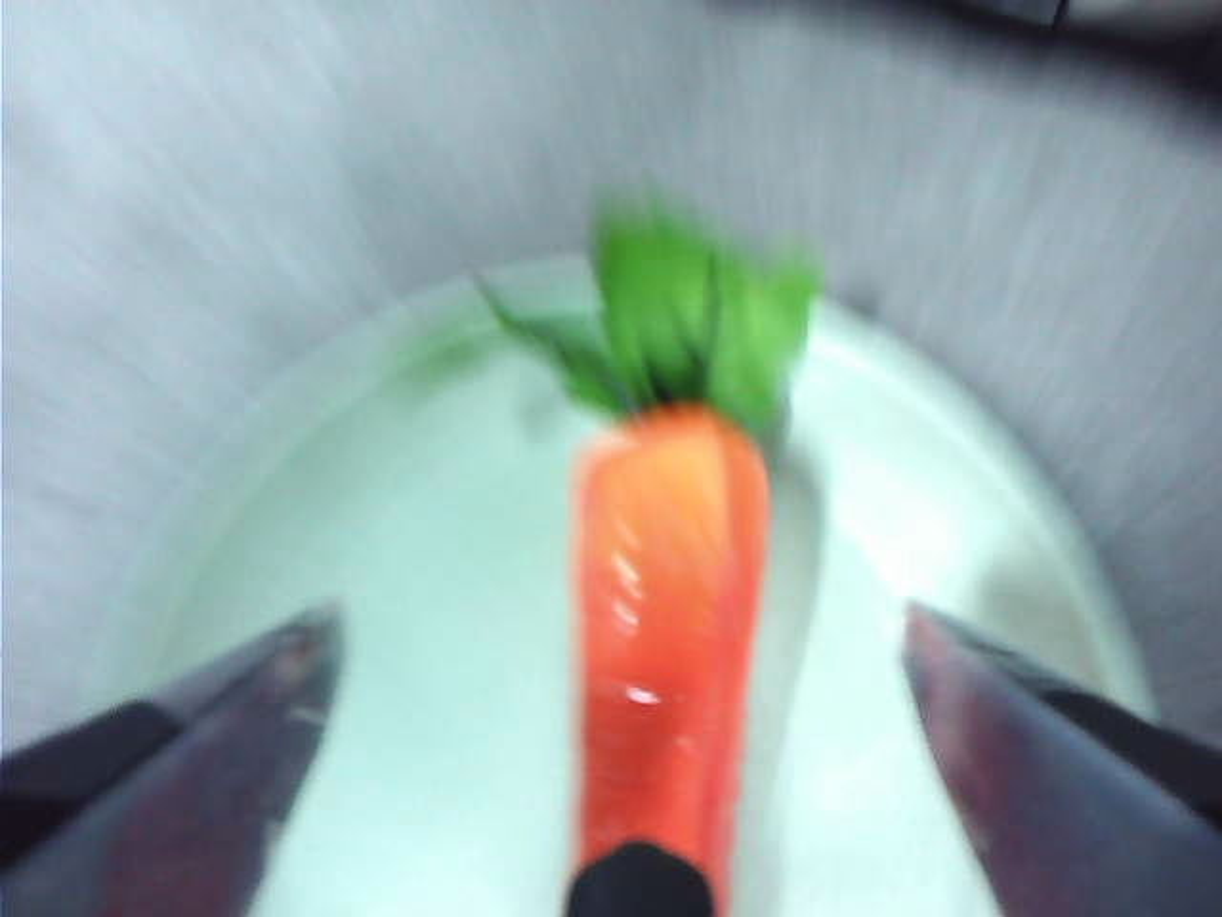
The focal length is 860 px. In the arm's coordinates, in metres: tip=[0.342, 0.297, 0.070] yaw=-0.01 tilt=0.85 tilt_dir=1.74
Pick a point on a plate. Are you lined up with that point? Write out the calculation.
Plate: pixel (392, 486)
Where the gripper would land if it went straight down: (643, 648)
Error right in the picture: about -0.068 m
Error up in the picture: about 0.049 m
Picture right, in the arm's axes = (cos(yaw), sin(yaw)) = (cos(-0.01), sin(-0.01)) = (1.000, -0.010)
Picture up, in the arm's axes = (-sin(yaw), cos(yaw)) = (0.010, 1.000)
Move = error right * picture right + error up * picture up = -0.068 * (1.000, -0.010) + 0.049 * (0.010, 1.000) = (-0.068, 0.050) m
Target = tip + move = (0.342, 0.297) + (-0.068, 0.050) = (0.274, 0.347) m
Distance to move = sqrt((-0.068)^2 + 0.050^2) = 0.084 m
Lined up (within 0.02 m)? 0.084 >= 0.02, so no
